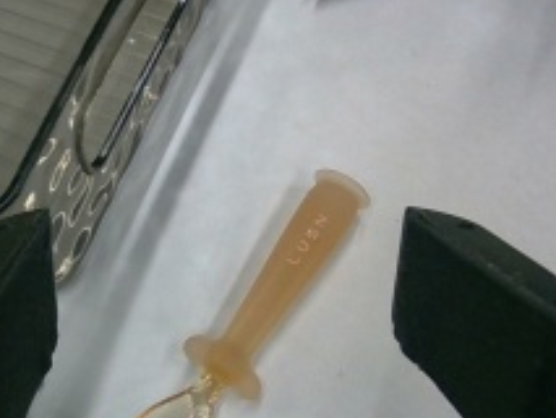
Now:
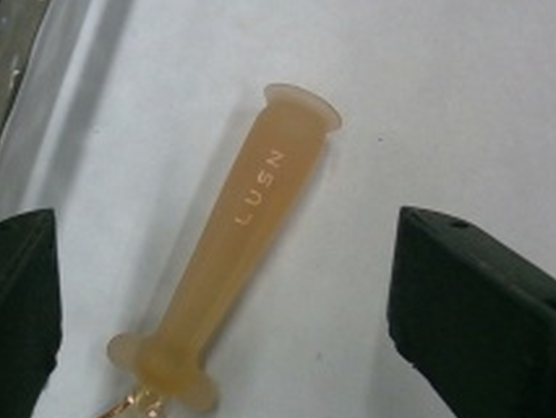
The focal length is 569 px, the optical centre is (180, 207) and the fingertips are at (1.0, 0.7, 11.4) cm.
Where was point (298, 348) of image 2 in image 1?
[325, 366]
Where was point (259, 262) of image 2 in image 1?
[300, 299]
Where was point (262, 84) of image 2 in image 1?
[312, 170]
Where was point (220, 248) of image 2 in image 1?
[274, 280]
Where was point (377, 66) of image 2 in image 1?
[399, 166]
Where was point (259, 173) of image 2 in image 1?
[308, 230]
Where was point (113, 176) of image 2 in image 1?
[197, 223]
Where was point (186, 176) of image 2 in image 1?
[251, 229]
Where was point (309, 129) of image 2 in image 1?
[346, 203]
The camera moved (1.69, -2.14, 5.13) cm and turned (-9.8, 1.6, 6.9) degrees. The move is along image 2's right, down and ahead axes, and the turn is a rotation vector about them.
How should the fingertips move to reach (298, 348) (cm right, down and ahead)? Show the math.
Same point in image 1: (325, 366)
Lens distortion: small
Corrected for the turn = (325, 366) rotated by (9.8, -1.6, -6.9) degrees = (316, 248)
Disparity in y = 248 - 348 = -100 px
Pixels from centre = 248 - 207 = 41 px
Depth = (focal length * move down - pixels from centre * move ahead) / disparity = (569 * (-2.14) - 41 * 5.13) / (-100) = (-1217.66 - 210.33) / (-100) = -1427.99 / (-100) = 14.3 cm
Right of the camera = (x - centre x) * depth / focal length = (298 - 180) * 14.3 / 569 = 3.0 cm
Down from the camera = (y - centre y) * depth / focal length = (348 - 207) * 14.3 / 569 = 3.5 cm
From the fingertips = (right, down, depth) - fingertips = (3.0, 3.5, 14.3) - (1.0, 0.7, 11.4) = (2.0, 2.8, 2.9) cm
Between the fingers? no
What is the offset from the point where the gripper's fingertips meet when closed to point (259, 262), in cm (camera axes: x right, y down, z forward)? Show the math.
Same point in image 1: (300, 299)
Lens distortion: small
Corrected for the turn = (300, 299) rotated by (9.8, -1.6, -6.9) degrees = (287, 187)
Disparity in y = 187 - 262 = -75 px
Pixels from centre = 187 - 207 = -20 px
Depth = (focal length * move down - pixels from centre * move ahead) / disparity = (569 * (-2.14) - (-20) * 5.13) / (-75) = (-1217.66 - (-102.6)) / (-75) = -1115.06 / (-75) = 14.9 cm
Right of the camera = (x - centre x) * depth / focal length = (259 - 180) * 14.9 / 569 = 2.1 cm
Down from the camera = (y - centre y) * depth / focal length = (262 - 207) * 14.9 / 569 = 1.4 cm
From the fingertips = (right, down, depth) - fingertips = (2.1, 1.4, 14.9) - (1.0, 0.7, 11.4) = (1.1, 0.7, 3.5) cm
Between the fingers? no
